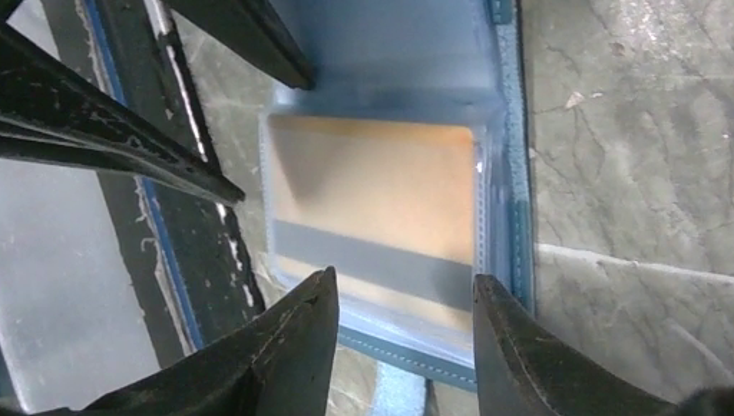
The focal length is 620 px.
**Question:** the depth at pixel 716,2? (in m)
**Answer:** About 0.111 metres.

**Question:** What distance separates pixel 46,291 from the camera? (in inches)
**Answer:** About 19.7 inches.

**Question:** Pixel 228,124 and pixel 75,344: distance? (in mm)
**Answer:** About 306 millimetres.

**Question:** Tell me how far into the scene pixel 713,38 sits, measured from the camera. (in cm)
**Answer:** About 11.3 centimetres.

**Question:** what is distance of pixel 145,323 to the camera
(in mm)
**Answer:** About 357 millimetres.

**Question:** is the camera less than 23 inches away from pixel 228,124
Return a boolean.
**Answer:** True

